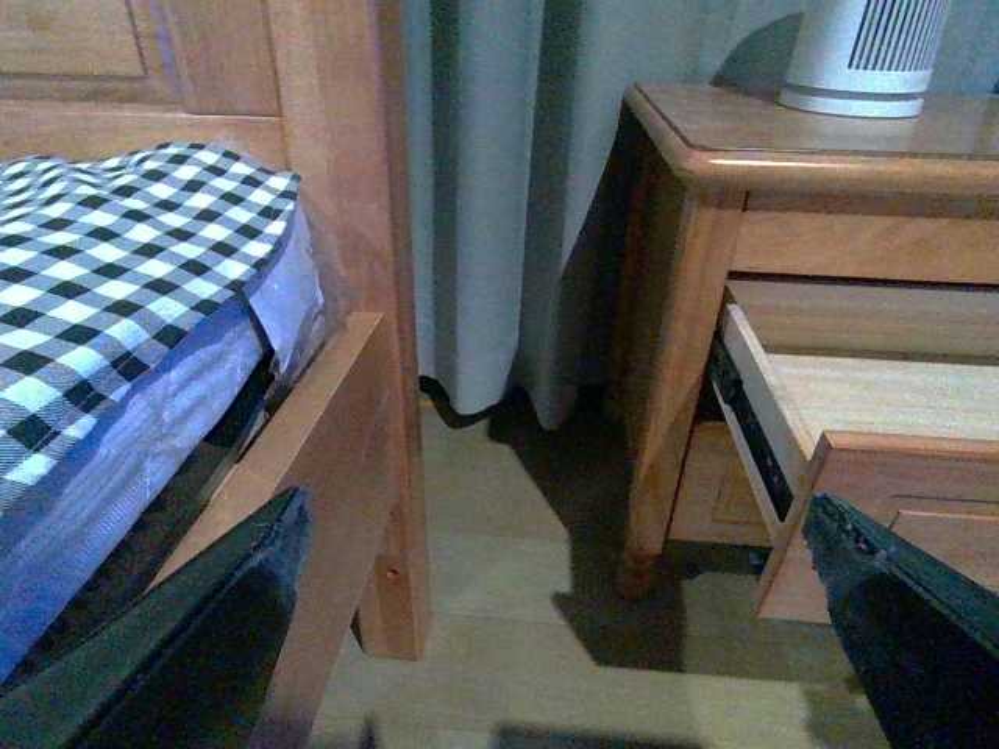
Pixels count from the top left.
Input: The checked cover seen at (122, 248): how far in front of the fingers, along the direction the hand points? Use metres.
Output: 0.183 metres from the fingertips.
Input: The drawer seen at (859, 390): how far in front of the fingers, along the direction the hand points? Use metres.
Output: 0.295 metres from the fingertips.
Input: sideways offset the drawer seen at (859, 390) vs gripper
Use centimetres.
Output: Looks like 24.4 centimetres to the right.
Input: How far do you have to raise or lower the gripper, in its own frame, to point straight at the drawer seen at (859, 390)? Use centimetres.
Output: Shift 15.2 centimetres down.
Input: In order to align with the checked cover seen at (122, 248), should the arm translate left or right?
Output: Left, as far as I can tell.
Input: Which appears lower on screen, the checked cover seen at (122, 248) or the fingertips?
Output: The fingertips are lower in the photo.
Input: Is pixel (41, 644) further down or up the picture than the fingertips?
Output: Pixel (41, 644) is further down in the picture.
